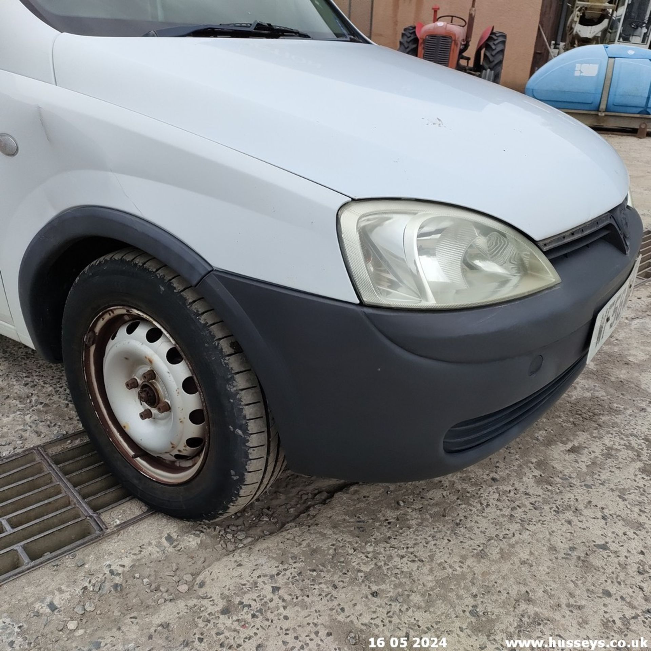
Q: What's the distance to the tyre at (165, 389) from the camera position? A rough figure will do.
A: 6 ft
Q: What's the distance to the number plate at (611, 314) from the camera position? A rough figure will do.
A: 6 ft
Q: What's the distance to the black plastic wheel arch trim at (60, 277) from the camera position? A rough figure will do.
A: 7 ft
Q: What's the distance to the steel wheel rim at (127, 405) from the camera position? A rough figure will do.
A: 6 ft
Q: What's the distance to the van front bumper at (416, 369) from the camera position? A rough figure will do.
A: 5 ft
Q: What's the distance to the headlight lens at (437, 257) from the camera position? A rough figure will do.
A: 5 ft
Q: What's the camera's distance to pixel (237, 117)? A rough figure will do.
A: 6 ft
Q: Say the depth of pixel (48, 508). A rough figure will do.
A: 7 ft
